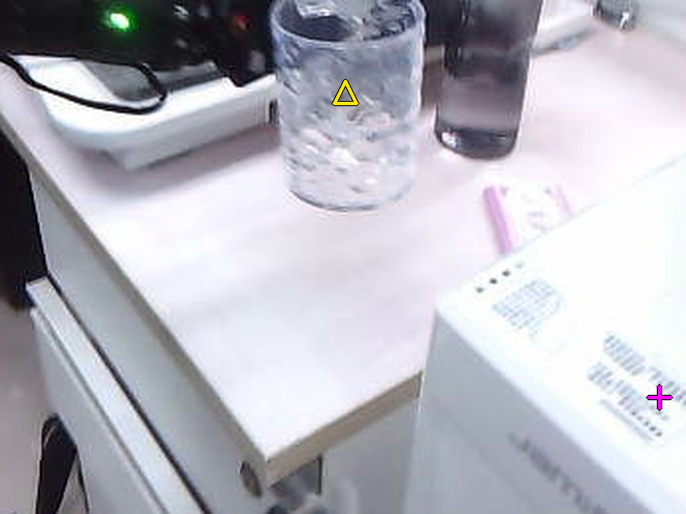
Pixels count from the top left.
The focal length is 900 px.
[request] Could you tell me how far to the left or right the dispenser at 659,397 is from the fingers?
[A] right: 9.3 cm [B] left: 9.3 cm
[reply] [A] right: 9.3 cm
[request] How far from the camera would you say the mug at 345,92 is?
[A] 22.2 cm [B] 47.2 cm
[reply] [B] 47.2 cm
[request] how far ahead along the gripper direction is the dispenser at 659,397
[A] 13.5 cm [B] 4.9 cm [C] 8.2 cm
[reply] [A] 13.5 cm
